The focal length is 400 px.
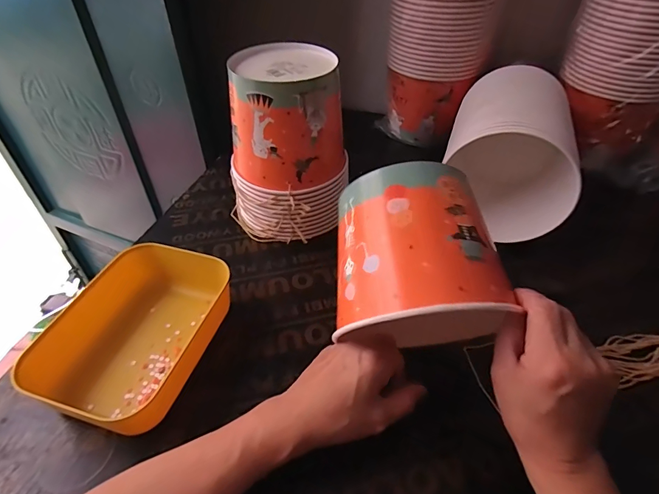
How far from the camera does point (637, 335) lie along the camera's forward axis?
43.7cm

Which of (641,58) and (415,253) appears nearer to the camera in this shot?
(415,253)

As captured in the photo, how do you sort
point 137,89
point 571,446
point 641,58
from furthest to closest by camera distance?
point 137,89 > point 641,58 > point 571,446

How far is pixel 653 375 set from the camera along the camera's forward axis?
15.74 inches

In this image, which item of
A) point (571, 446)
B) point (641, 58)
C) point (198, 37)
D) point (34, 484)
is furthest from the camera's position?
point (198, 37)

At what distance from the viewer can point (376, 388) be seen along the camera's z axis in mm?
315

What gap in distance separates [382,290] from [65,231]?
1297 mm

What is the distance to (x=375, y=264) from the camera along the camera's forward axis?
1.030 feet

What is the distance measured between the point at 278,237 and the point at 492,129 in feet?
1.007

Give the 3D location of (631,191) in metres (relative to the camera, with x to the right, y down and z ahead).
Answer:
(0.491, -0.091, 0.640)

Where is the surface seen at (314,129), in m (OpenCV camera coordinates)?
(-0.018, -0.139, 0.466)

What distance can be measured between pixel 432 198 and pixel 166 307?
325 millimetres

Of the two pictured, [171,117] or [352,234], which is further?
[171,117]

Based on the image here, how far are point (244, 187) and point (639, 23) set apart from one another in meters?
0.571

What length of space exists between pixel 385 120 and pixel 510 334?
22.40 inches

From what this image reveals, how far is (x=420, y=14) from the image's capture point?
1.926ft

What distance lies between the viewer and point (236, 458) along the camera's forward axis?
29.2cm

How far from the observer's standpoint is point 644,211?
0.607 m

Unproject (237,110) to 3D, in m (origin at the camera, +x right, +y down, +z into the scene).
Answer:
(-0.110, -0.163, 0.471)

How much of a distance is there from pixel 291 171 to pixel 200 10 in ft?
1.166

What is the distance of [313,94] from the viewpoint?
44.0 cm

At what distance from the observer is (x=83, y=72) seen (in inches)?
28.94

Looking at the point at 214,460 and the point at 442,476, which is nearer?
the point at 214,460
